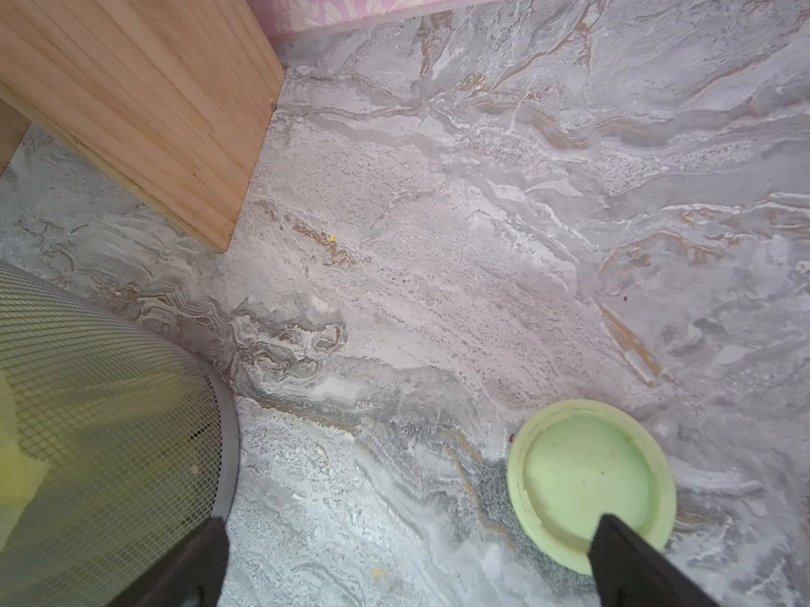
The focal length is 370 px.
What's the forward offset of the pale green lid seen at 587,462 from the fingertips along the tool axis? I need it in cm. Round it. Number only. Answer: 9
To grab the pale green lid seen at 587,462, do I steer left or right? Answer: right
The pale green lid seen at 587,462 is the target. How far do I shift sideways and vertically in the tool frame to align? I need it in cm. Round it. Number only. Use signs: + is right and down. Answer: (10, 6)
